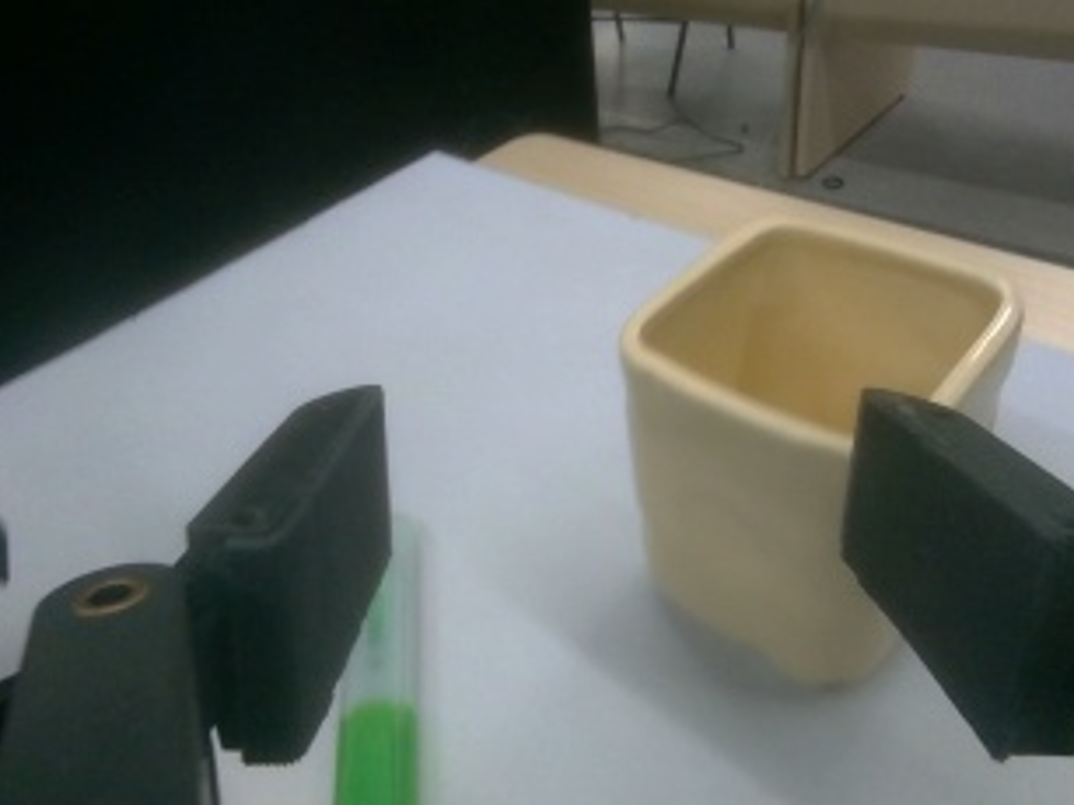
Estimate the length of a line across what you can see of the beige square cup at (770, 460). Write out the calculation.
Real size ≈ 13.3 cm
Edge pixels: (700, 623), (869, 235)
Size in pixels = √((869 − 700)² + (623 − 235)²) = 423 px
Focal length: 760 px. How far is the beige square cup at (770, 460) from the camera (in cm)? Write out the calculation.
Depth = focal length × real size ÷ size in pixels = 760 × 13.3 ÷ 423 = 23.9 cm
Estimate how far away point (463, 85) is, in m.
1.111
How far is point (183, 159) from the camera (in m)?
0.830
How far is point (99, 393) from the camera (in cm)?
40.7
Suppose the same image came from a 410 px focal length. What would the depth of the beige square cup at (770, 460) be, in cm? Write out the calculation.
Depth = focal length × real size ÷ size in pixels = 410 × 13.3 ÷ 423 = 12.9 cm
